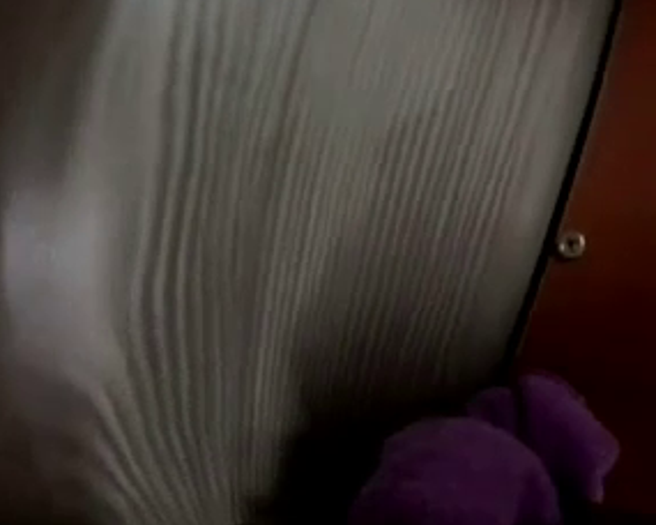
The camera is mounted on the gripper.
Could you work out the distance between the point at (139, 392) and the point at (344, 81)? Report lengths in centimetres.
8.0 cm
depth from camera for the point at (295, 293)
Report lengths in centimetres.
7.2 cm
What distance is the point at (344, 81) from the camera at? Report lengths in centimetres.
6.8 cm
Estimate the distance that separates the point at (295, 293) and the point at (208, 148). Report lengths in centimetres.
3.1 cm
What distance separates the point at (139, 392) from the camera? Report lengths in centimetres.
7.7 cm
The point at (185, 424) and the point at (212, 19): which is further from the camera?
The point at (185, 424)
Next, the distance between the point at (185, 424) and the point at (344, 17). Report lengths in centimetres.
10.4 cm
